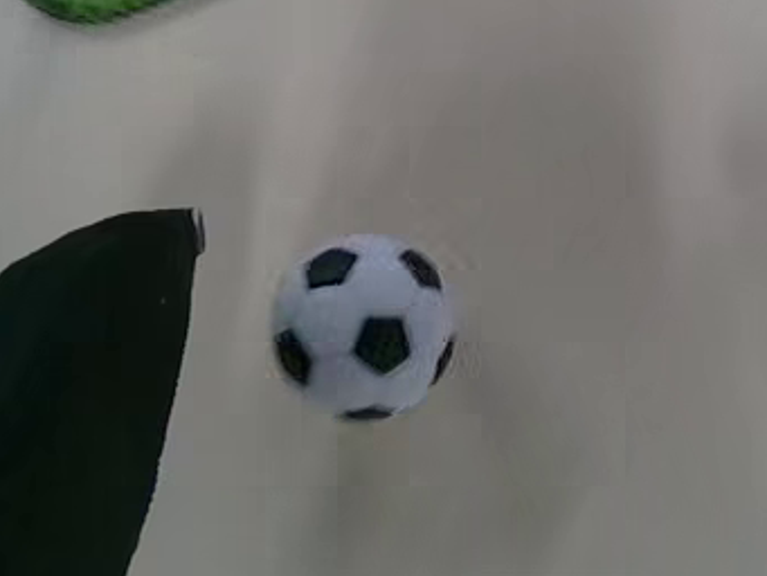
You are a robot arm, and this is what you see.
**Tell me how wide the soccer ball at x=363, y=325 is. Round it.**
The soccer ball at x=363, y=325: about 2 cm.

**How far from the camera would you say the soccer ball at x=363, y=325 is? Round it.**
About 10 cm.

